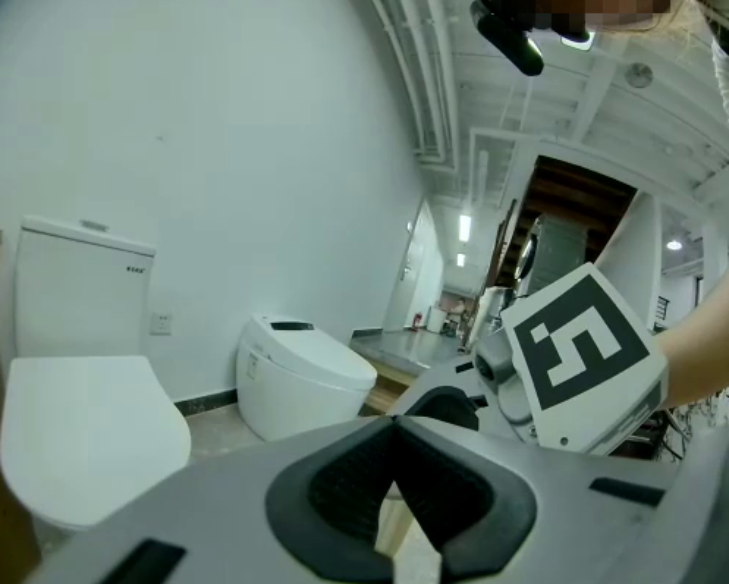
Distance (the surface at (365, 137), the surface at (364, 146)) = 0.2ft.
the surface at (364, 146)/the surface at (492, 261) farther from lens = The surface at (492, 261).
the surface at (387, 256) distance from viewpoint = 7.9ft.
the surface at (254, 307) camera depth = 3.6ft.
the surface at (487, 283) depth value = 10.0ft.
depth to the surface at (365, 137) = 4.8ft.
the surface at (332, 194) camera distance = 4.5ft.
